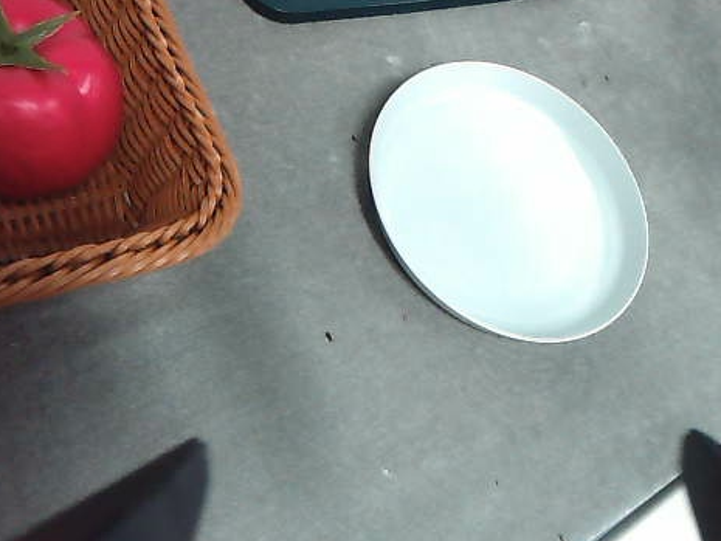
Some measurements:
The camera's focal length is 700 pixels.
Input: Find the offset of the tomato seen at <30, 113> from the fingertip point, expressed in the gripper frame. I need it in cm. No need to be exact.
Output: 15 cm to the left, then 4 cm up, then 16 cm forward
Input: You're trying to reach the basket seen at <162, 202>. Move left or right?
Output: Left
Input: In this image, how far are the gripper's fingertips from the plate seen at <509, 199>, in cm? No need to be exact.
Output: 32 cm
